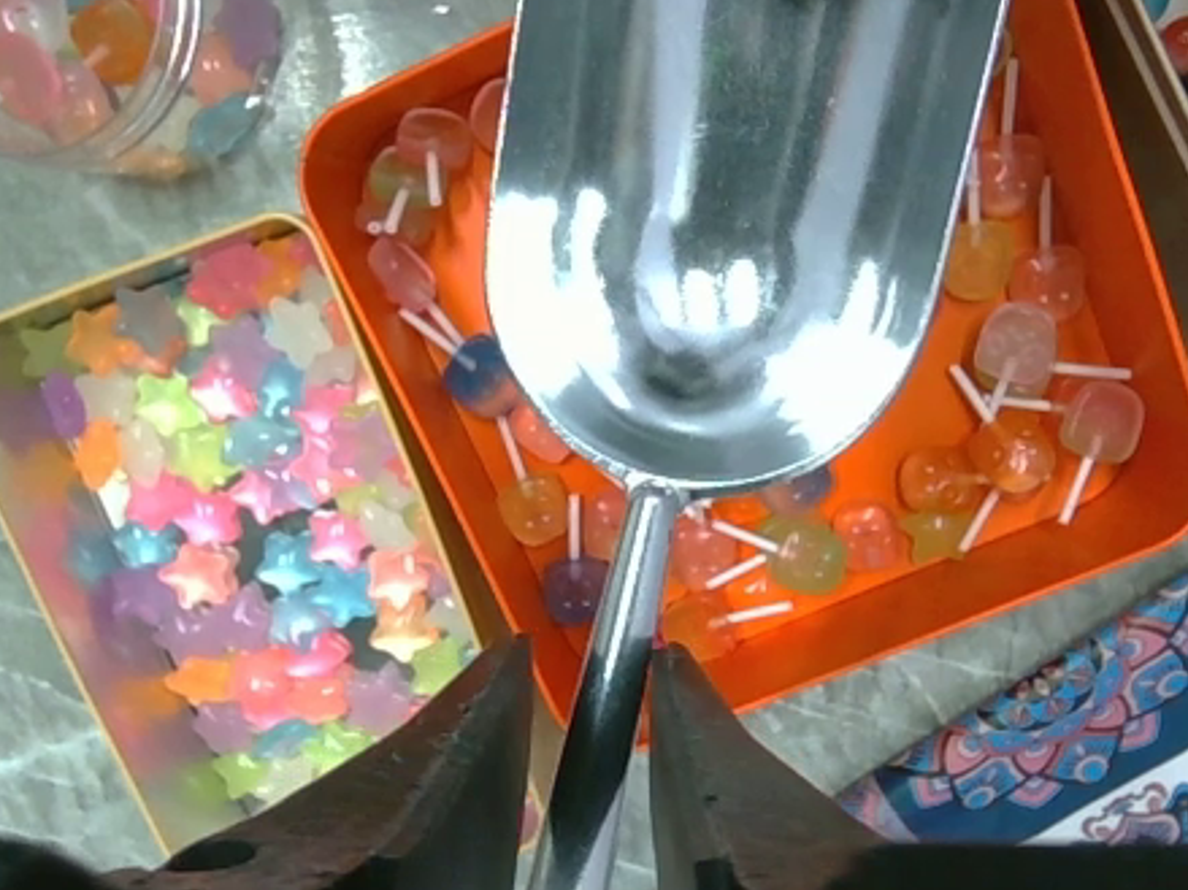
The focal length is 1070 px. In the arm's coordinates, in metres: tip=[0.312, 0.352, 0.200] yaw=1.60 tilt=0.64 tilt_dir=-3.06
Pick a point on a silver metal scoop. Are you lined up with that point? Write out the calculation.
Silver metal scoop: pixel (732, 155)
Spot straight below the gripper: (587, 668)
Error right in the image ≈ 0.019 m
Error up in the image ≈ 0.069 m
Image right, in the arm's axes = (cos(yaw), sin(yaw)) = (cos(1.60), sin(1.60)) = (-0.029, 1.000)
Image up, in the arm's axes = (-sin(yaw), cos(yaw)) = (-1.000, -0.029)
Move = error right × image right + error up × image up = 0.019 × (-0.029, 1.000) + 0.069 × (-1.000, -0.029) = (-0.070, 0.017) m
Target = tip + move = (0.312, 0.352) + (-0.070, 0.017) = (0.242, 0.369) m
Distance to move = √((-0.070)² + 0.017²) = 0.072 m
Lined up (within 0.02 m)? 0.072 ≥ 0.02, so no
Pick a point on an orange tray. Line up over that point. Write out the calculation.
Orange tray: pixel (1154, 499)
Spot straight below the gripper: (587, 668)
Error right in the image ≈ 0.140 m
Error up in the image ≈ -0.004 m
Image right, in the arm's axes = (cos(yaw), sin(yaw)) = (cos(1.60), sin(1.60)) = (-0.029, 1.000)
Image up, in the arm's axes = (-sin(yaw), cos(yaw)) = (-1.000, -0.029)
Move = error right × image right + error up × image up = 0.140 × (-0.029, 1.000) + (-0.004) × (-1.000, -0.029) = (0.000, 0.140) m
Target = tip + move = (0.312, 0.352) + (0.000, 0.140) = (0.312, 0.492) m
Distance to move = √(0.000² + 0.140²) = 0.140 m
Lined up before the move (within 0.02 m)? 0.140 ≥ 0.02, so no
